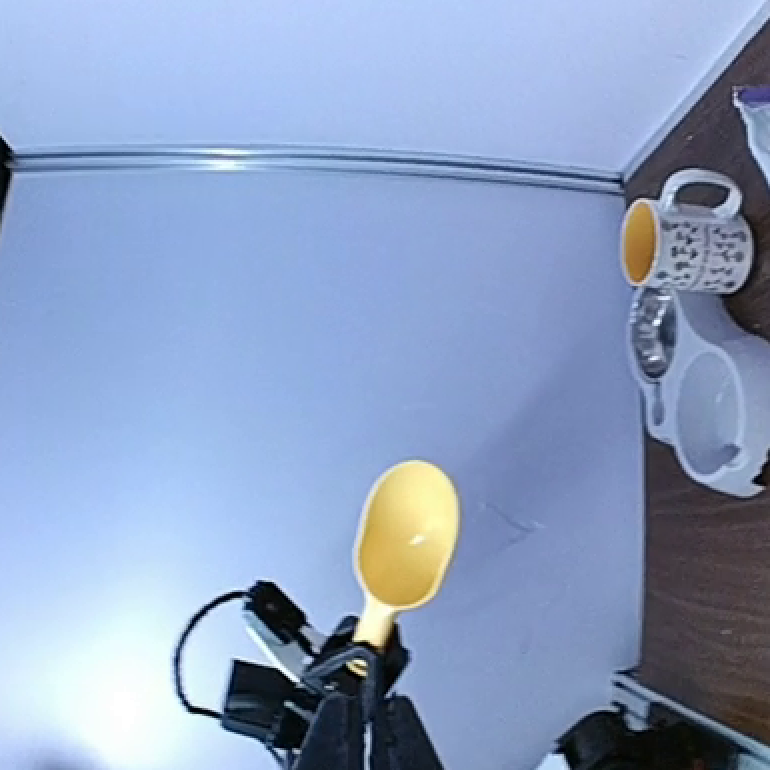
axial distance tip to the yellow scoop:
26.3 centimetres
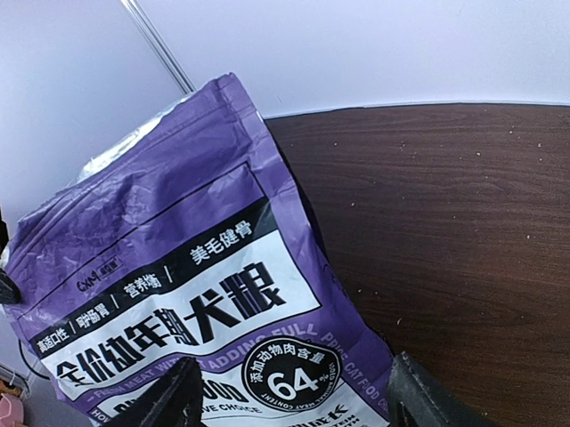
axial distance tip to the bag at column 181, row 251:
6.0 centimetres
